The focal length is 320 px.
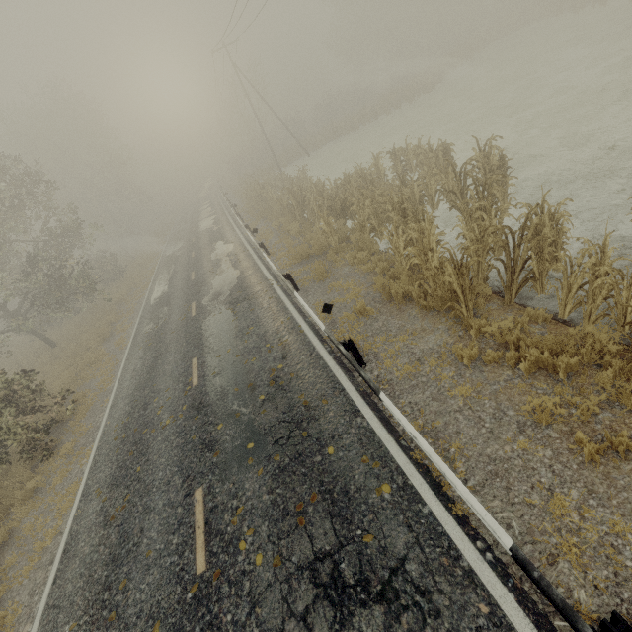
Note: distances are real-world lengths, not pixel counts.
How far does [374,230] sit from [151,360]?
9973 millimetres

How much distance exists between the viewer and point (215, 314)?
12.6 meters

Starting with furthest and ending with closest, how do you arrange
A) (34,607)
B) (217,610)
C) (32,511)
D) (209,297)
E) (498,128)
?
(498,128), (209,297), (32,511), (34,607), (217,610)

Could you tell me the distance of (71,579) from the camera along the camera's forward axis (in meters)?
6.20

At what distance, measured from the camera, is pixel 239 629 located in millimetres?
4215

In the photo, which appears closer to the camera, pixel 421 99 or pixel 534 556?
pixel 534 556

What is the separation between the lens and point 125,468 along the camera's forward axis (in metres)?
7.95

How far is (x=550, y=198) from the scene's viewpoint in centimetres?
945

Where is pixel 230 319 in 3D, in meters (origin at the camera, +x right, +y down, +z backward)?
(-3.17, 0.13, -11.71)

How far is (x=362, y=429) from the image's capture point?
579cm

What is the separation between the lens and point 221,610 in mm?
4480

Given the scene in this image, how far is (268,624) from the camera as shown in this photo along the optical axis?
4117mm

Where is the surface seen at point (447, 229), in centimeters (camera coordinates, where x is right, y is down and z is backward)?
(449, -294, -1077)

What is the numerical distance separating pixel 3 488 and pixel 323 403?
11.2 meters

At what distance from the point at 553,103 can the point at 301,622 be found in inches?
849

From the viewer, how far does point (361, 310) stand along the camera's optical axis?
8578mm

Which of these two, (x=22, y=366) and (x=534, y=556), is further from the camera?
(x=22, y=366)

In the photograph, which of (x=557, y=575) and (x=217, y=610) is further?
(x=217, y=610)

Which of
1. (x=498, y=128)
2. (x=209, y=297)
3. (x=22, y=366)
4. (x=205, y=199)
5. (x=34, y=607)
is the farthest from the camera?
(x=205, y=199)

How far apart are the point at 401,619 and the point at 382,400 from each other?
261cm

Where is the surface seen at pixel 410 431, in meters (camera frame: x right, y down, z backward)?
(1.36, 1.66, -4.55)
